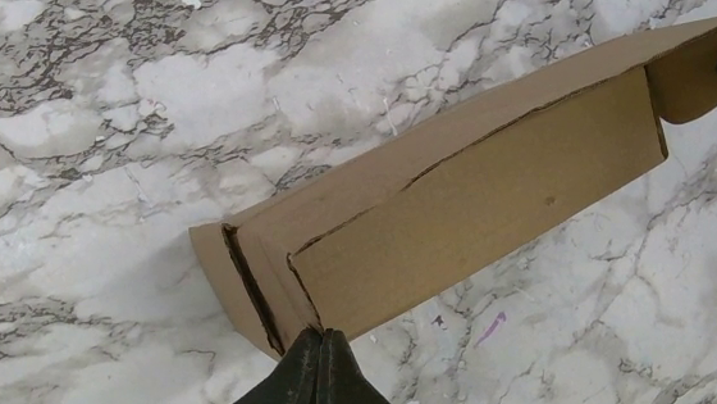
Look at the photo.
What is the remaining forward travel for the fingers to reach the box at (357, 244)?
Estimated 1.3 in.

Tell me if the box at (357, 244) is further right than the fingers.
yes

